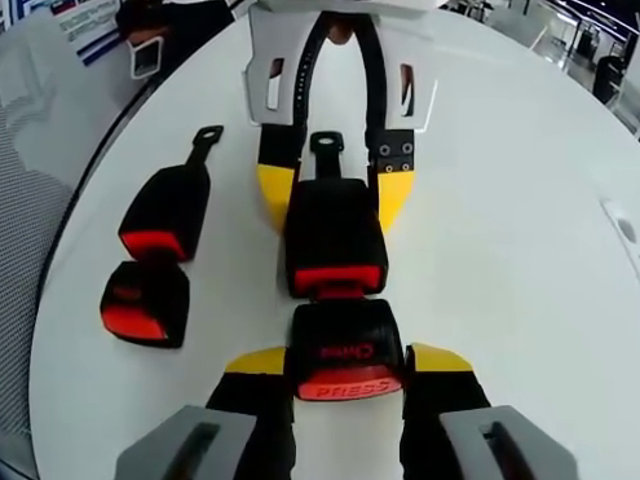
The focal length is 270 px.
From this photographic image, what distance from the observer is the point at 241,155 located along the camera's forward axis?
223 mm

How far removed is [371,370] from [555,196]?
25.2 centimetres

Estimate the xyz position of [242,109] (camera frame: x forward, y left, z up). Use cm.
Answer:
(27.2, 8.8, 14.4)

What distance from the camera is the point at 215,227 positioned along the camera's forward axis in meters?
0.179

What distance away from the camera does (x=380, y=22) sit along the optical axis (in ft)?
0.309

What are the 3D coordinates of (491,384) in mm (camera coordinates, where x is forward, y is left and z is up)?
(115, -94, -82)

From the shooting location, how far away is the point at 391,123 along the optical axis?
12.5cm

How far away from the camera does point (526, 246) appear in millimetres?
166

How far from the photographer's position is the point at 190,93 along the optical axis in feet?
1.025

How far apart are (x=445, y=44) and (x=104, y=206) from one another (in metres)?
0.695

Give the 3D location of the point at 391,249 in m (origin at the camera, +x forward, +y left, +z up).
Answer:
(0.168, -0.044, -0.006)

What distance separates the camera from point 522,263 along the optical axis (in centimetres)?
15.8

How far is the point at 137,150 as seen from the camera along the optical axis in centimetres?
24.2

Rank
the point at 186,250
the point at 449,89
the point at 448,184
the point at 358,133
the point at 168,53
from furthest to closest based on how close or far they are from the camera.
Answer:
the point at 168,53, the point at 449,89, the point at 358,133, the point at 448,184, the point at 186,250

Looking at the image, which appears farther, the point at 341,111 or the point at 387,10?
the point at 341,111

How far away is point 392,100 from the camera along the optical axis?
11.8 centimetres

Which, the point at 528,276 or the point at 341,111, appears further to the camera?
the point at 341,111

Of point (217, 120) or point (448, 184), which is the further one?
point (217, 120)

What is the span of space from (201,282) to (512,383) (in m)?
0.196

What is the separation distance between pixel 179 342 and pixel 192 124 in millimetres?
233

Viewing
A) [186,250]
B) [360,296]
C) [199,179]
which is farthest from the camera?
[199,179]

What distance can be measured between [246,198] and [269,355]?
12.5 centimetres

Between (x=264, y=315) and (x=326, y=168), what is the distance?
0.112 metres
